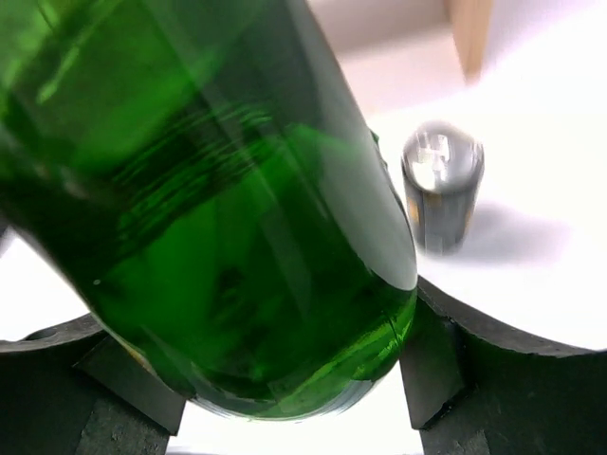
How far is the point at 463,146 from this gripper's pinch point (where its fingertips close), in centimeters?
17.5

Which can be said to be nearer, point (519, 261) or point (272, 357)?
point (272, 357)

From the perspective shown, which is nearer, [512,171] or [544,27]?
[512,171]

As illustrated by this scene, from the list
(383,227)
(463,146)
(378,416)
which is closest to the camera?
(383,227)

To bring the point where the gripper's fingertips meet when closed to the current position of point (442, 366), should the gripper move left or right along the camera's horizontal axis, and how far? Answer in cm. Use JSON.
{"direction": "right", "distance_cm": 3.5}

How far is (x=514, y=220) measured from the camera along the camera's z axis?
1.235 ft

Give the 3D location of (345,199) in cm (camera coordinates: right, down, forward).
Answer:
(0.6, -0.5, 6.9)

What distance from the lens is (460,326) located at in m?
0.083

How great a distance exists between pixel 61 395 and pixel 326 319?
49 millimetres

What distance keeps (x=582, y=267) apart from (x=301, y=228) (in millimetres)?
382

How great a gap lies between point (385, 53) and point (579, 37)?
0.726 feet

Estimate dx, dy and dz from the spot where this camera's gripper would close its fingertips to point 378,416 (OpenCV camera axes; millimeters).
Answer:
(69, 161, 198)

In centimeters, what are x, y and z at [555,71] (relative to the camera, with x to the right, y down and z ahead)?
(27.8, -17.5, 42.0)

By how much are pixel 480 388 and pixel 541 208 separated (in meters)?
0.371

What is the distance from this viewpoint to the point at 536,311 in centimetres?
34.3

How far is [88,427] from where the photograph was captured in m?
0.073

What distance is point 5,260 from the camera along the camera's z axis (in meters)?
0.547

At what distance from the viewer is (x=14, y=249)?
0.550 metres

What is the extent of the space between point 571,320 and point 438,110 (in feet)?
0.859

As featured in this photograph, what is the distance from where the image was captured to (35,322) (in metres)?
0.492

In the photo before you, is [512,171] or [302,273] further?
[512,171]

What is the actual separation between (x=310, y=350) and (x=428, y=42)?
0.507 metres

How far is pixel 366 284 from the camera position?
7.6cm

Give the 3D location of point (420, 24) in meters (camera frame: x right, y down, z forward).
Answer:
(0.146, -0.268, 0.493)

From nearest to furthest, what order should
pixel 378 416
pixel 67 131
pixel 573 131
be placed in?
pixel 67 131 < pixel 378 416 < pixel 573 131

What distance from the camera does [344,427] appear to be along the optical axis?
1.156ft

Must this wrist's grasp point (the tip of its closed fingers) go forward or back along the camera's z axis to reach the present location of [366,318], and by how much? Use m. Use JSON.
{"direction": "back", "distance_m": 0.070}
